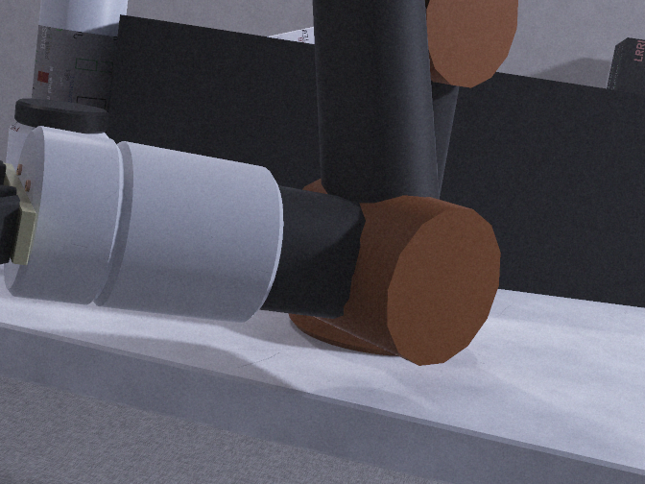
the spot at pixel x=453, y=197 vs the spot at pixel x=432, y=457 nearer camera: spot at pixel x=432, y=457
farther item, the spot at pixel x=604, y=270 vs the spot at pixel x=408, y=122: spot at pixel x=604, y=270
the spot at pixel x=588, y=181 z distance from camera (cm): 81.7
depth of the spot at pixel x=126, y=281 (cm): 42.6
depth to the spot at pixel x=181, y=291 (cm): 43.7
